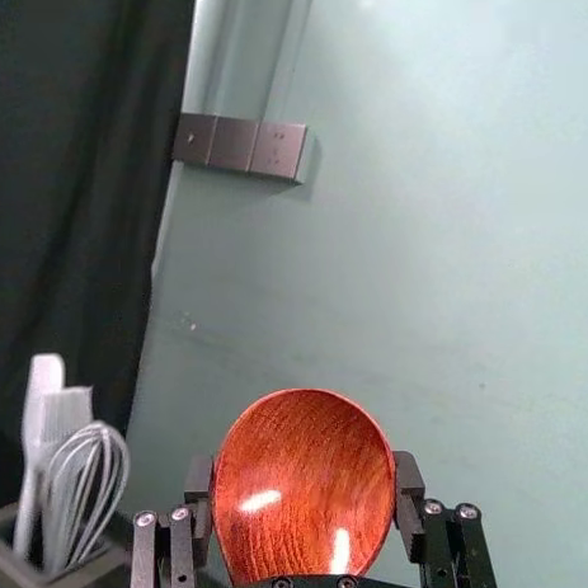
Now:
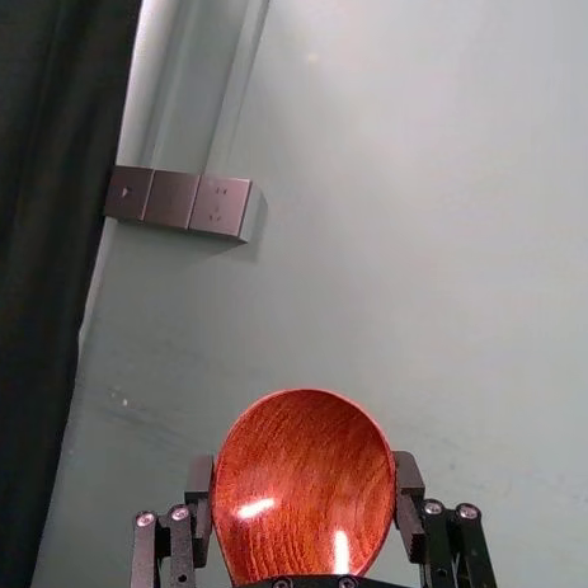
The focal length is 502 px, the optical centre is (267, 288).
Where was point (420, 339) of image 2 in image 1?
[460, 273]
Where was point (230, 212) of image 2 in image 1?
[287, 156]
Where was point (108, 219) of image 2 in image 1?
[176, 162]
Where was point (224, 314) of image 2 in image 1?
[280, 249]
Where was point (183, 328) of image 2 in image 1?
[244, 261]
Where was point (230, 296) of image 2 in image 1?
[286, 233]
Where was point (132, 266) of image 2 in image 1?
[197, 205]
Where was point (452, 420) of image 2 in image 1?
[485, 346]
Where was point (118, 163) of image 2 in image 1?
[184, 110]
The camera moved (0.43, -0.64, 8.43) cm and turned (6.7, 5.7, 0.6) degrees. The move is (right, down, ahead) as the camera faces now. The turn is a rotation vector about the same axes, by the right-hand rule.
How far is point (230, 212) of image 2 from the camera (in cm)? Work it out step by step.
Same point in image 1: (287, 156)
Lens distortion: small
Corrected for the turn = (287, 156) rotated by (-6.7, -5.7, -0.6) degrees = (236, 217)
Disparity in x = 236 − 230 = 6 px, too small to triangulate
Depth by eye ≈ 72.8 cm
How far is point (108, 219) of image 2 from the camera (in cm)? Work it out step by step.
Same point in image 1: (176, 162)
Lens distortion: small
Corrected for the turn = (176, 162) rotated by (-6.7, -5.7, -0.6) degrees = (125, 222)
Disparity in x = 125 − 108 = 17 px
Pixels from centre = 125 − 267 = -142 px
Depth = (focal length × move right − pixels from centre × move ahead) ÷ disparity = (502 × 0.43 − (-142) × 8.43) ÷ 17 = (215.86 − (-1197.06)) ÷ 17 = 1412.92 ÷ 17 = 83.1 cm
